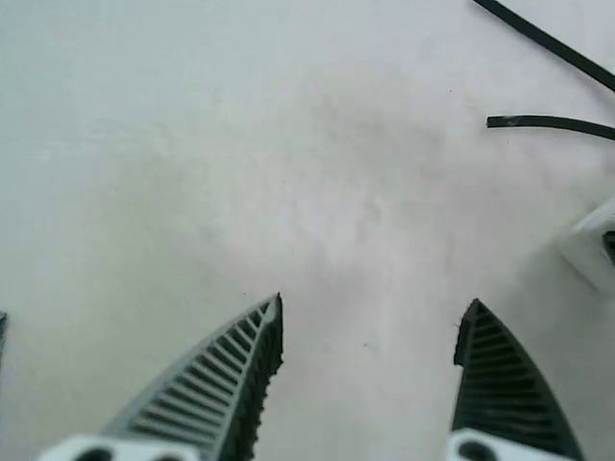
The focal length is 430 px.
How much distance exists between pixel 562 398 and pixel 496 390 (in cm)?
8.0

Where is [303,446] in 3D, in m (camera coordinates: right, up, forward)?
(-0.002, -0.084, 0.169)

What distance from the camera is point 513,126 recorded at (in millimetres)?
187

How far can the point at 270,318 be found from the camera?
0.114 metres

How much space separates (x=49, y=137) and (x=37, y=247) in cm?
6.6

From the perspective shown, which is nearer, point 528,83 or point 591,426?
point 591,426

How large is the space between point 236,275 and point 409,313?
0.078m

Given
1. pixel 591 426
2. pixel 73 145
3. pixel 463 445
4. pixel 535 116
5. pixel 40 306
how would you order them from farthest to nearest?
1. pixel 73 145
2. pixel 40 306
3. pixel 535 116
4. pixel 591 426
5. pixel 463 445

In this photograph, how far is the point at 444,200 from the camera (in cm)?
18.4

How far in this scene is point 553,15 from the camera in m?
0.197

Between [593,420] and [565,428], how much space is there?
0.087 metres

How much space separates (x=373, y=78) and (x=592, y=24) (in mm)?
98

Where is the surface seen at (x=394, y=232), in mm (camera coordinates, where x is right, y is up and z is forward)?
(37, -1, 185)

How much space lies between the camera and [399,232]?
18.5 centimetres

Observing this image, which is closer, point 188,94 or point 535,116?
point 535,116

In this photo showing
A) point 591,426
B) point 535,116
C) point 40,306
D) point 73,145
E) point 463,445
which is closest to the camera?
point 463,445

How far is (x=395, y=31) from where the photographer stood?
215mm

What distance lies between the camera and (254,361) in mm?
100

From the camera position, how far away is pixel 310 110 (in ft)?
0.700

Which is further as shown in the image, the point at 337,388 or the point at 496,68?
the point at 496,68

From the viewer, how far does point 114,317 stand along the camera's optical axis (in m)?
0.205

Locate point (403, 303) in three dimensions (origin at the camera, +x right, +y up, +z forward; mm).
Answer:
(38, -30, 176)

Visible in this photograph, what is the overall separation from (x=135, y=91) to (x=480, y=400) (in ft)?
0.760
